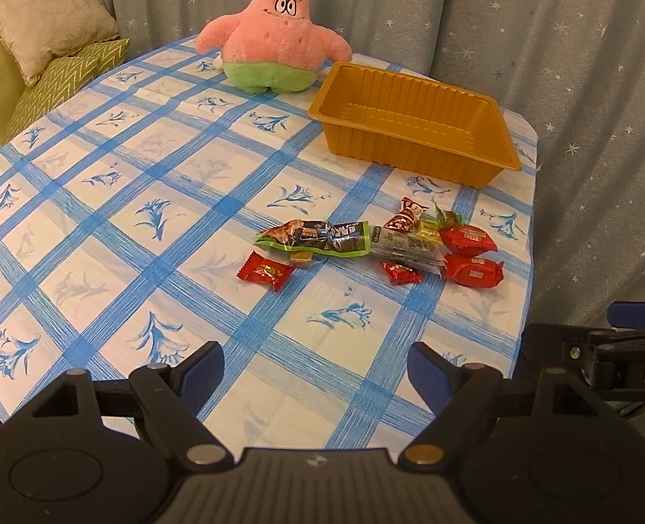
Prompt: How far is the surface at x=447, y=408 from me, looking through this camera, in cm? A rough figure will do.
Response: 8 cm.

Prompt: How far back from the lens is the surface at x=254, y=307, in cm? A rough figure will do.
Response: 33 cm.

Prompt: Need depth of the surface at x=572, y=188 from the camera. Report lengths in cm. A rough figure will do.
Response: 77 cm.

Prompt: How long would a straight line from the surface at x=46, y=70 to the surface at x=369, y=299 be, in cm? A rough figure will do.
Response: 126 cm.

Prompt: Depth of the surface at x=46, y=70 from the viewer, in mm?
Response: 847 mm.

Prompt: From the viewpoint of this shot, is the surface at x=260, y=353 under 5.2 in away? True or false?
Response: False.

